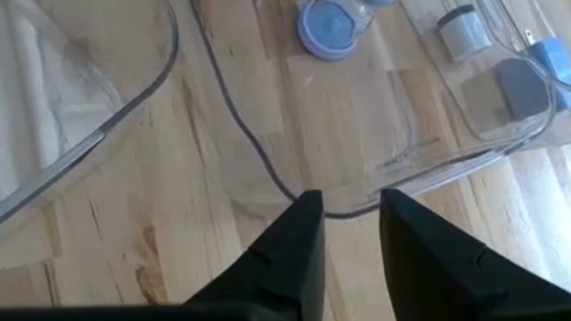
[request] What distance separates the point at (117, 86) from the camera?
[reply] ~0.264 m
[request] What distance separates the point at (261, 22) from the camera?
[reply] ~0.305 m
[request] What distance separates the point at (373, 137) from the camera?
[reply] ~0.315 m
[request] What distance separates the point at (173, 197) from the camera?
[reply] ~0.262 m
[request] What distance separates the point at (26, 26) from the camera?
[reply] ~0.254 m
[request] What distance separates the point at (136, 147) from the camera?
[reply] ~0.260 m
